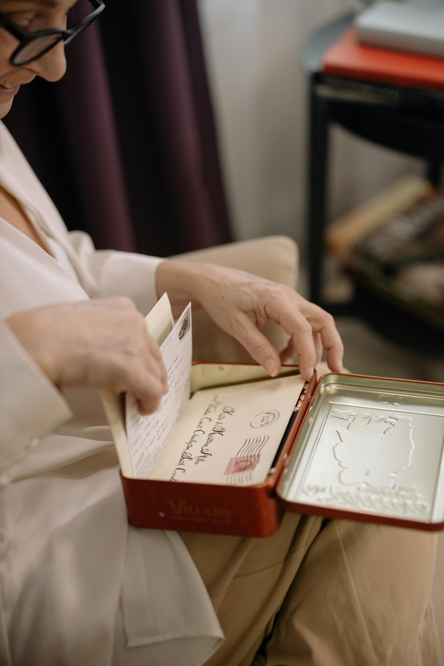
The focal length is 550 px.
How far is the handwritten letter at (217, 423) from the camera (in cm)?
63.2
